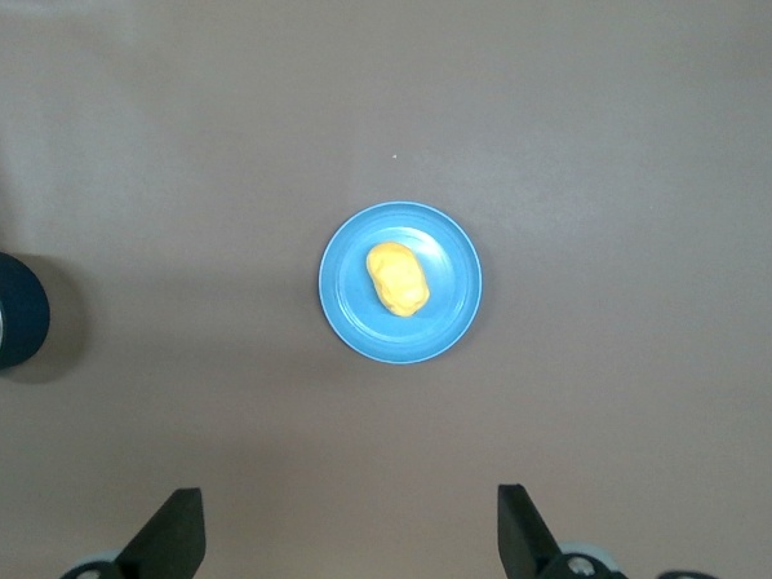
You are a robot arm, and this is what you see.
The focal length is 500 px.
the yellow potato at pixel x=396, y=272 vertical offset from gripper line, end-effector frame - 5.8 cm up.
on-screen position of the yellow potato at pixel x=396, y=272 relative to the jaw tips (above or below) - Above.
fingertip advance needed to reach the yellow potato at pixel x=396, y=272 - 41.5 cm.
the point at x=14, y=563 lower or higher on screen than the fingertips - Lower.
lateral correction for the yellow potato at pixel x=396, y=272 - Right.
